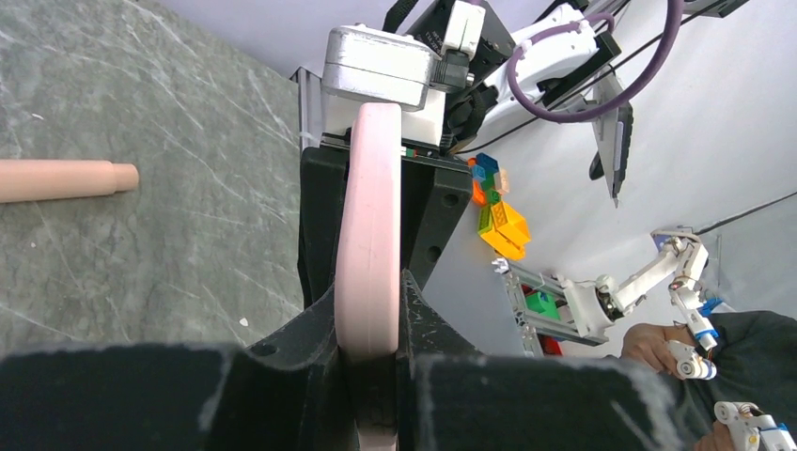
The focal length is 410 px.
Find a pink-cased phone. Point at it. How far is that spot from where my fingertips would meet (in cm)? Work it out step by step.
Where the fingertips would meet: at (380, 275), depth ≈ 14.9 cm
Pink-cased phone: at (369, 241), depth ≈ 7.9 cm
Forward = object depth - fingertip depth = 7.9 - 14.9 = -7.0 cm
Right of the fingertips ≈ 0.1 cm
Down from the fingertips ≈ -1.5 cm
Straight-line distance = √(forward² + right² + down²) = √((-7.0)² + 0.1² + (-1.5)²) = 7.2 cm
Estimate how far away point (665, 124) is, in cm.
127.3
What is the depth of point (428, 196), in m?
0.206
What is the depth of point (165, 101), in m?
0.471
